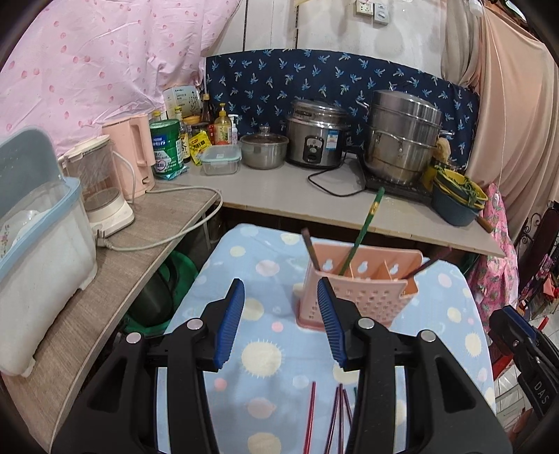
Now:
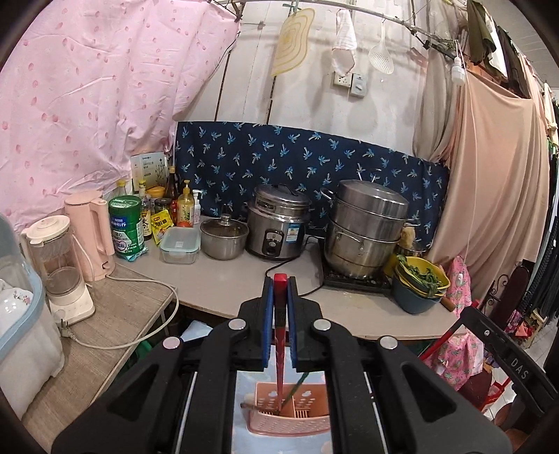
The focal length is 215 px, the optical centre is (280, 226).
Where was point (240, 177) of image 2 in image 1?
[274, 98]
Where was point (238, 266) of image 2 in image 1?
[280, 175]
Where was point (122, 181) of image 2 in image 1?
[157, 112]
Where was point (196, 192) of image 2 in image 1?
[231, 116]
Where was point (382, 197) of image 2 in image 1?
[416, 101]
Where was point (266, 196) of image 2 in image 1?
[303, 105]
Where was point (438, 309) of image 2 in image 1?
[477, 227]
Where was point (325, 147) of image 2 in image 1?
[355, 66]
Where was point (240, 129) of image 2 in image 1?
[270, 54]
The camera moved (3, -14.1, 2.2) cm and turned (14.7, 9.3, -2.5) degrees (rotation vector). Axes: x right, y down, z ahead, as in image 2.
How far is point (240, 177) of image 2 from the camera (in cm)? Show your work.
Match in image 1: (274, 98)
Lens distortion: too large to triangulate
Depth by eye ≈ 103.9 cm
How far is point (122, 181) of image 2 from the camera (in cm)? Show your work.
Match in image 1: (157, 112)
Lens distortion: too large to triangulate
Depth by eye ≈ 68.7 cm
